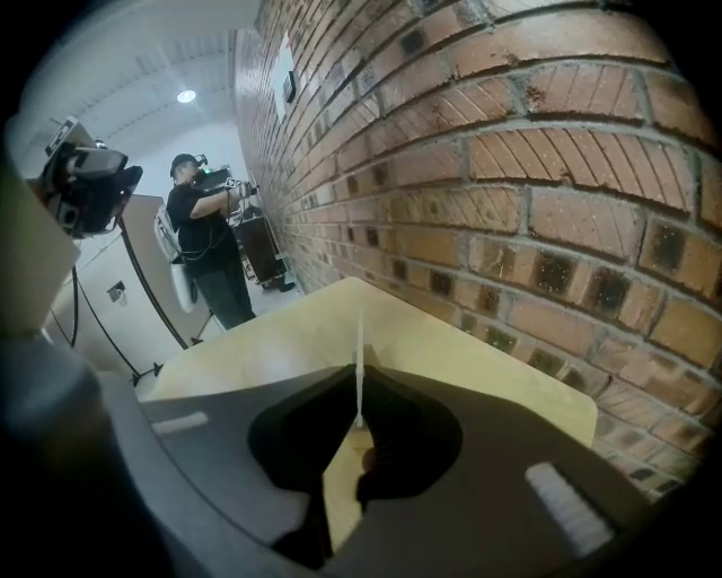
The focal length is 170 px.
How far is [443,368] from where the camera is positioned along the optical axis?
8.33 inches

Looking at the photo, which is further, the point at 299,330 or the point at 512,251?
the point at 299,330

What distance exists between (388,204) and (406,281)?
15.2 centimetres

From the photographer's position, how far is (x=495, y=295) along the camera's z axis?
19.0 centimetres

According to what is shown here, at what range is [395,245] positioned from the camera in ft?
1.050

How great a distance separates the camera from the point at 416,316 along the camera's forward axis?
319mm

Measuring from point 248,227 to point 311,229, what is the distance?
1885mm

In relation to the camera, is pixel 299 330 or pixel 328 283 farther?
pixel 328 283

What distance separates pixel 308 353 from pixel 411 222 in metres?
0.287

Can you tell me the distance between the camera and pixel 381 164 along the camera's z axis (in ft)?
0.835

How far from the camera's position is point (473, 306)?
0.226 meters

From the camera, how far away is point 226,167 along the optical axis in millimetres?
2306

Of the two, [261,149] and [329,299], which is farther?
[261,149]

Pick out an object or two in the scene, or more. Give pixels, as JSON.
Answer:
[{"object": "thin white card", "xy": [360, 333]}]

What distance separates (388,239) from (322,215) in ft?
1.100

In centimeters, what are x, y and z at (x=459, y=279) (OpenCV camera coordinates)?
(14.2, -0.9, 23.0)

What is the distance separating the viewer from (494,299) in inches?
7.60

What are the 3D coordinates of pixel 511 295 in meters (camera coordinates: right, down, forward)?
(0.184, 0.012, 0.171)
